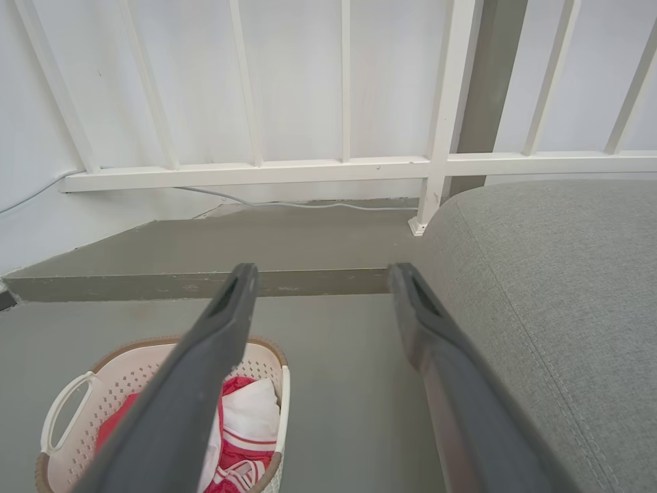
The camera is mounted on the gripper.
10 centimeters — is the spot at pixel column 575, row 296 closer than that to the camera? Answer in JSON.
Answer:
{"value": false}
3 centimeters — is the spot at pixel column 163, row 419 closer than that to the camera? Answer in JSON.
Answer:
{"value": false}
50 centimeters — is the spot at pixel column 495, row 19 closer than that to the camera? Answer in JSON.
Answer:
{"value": false}
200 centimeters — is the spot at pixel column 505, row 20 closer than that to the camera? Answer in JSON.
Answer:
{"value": true}
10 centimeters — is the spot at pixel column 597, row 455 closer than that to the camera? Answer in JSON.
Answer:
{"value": false}
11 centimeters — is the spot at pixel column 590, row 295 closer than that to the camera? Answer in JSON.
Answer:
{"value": false}
